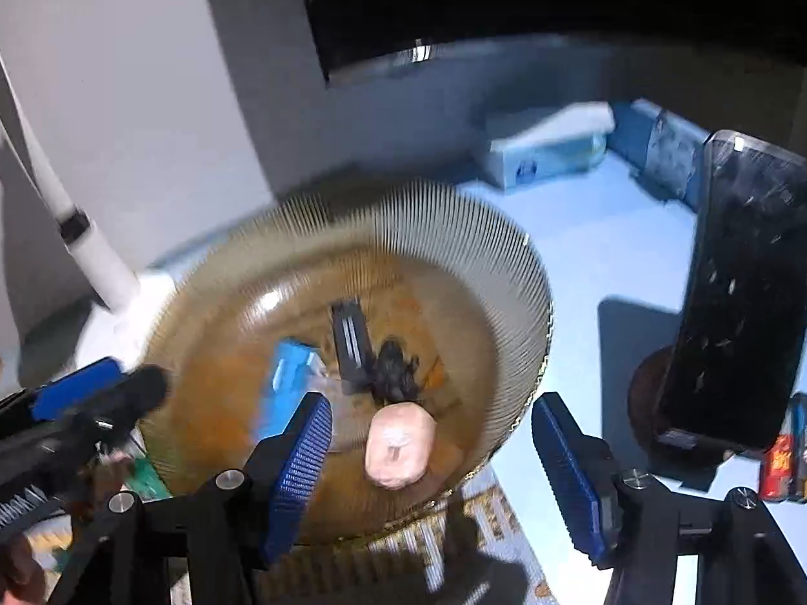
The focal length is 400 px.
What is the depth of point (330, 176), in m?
0.423
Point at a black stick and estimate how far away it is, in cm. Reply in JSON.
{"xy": [349, 340], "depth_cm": 27.9}
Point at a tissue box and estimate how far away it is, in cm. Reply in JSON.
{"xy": [543, 147], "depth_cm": 37.6}
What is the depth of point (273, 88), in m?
0.334
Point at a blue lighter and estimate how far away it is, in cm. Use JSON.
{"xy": [289, 375], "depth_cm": 23.6}
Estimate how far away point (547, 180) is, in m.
0.410
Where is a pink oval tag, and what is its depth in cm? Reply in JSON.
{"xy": [397, 449], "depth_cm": 21.5}
